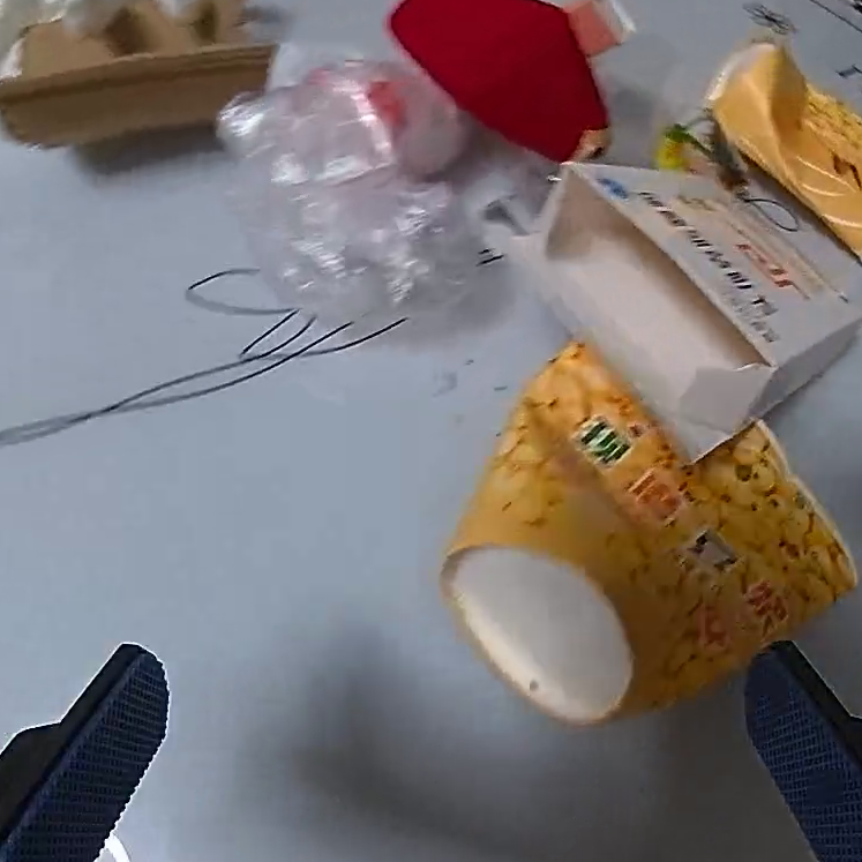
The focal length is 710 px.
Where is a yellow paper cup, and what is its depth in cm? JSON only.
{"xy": [613, 576], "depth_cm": 12.3}
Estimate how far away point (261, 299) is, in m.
0.202
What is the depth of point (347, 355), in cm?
19.5
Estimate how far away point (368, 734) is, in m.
0.153
